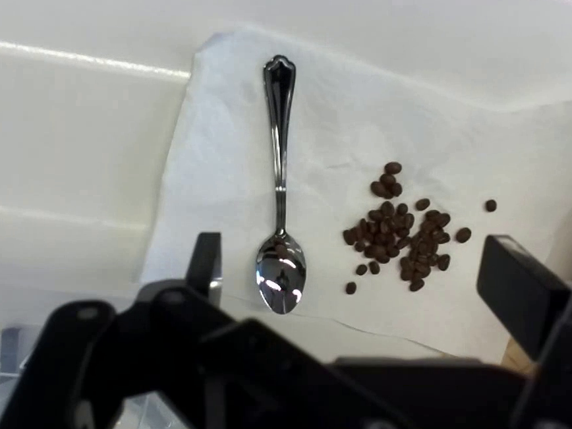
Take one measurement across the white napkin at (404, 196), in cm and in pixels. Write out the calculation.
Actual size ≈ 18.3 cm
Edge pixels: (376, 333), (427, 88)
Apparent size = √((427 - 376)² + (333 - 88)²) = 250 px
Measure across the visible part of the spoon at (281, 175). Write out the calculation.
Actual size ≈ 17.4 cm
Edge pixels: (281, 55), (281, 313)
Apparent size = 313 - 55 = 258 px
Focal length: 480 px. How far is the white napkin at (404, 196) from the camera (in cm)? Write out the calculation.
Distance = focal length · actual size / apparent size = 480 · 18.3 / 250 = 35.1 cm
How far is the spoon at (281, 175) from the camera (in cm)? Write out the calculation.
Distance = focal length · actual size / apparent size = 480 · 17.4 / 258 = 32.4 cm
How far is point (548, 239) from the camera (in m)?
0.346
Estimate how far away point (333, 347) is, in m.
0.372
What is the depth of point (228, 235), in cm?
33.1
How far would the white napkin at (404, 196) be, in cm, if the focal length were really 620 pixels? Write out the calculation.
Distance = focal length · actual size / apparent size = 620 · 18.3 / 250 = 45.4 cm
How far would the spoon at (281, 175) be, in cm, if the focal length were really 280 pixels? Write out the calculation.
Distance = focal length · actual size / apparent size = 280 · 17.4 / 258 = 18.9 cm
